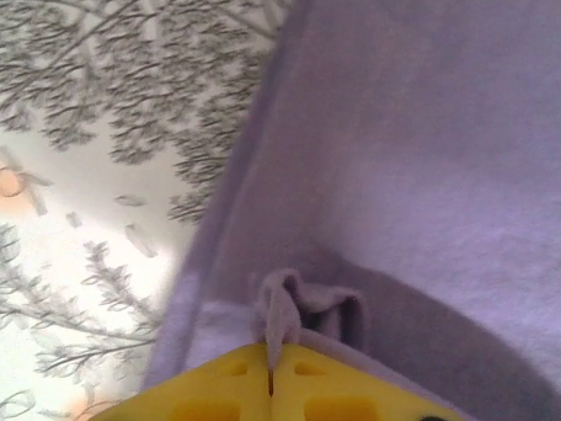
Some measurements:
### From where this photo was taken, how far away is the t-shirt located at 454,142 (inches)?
4.0

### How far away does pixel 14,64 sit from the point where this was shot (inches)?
4.0

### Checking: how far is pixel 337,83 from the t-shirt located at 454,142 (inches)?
1.1

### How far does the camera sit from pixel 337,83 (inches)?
3.9

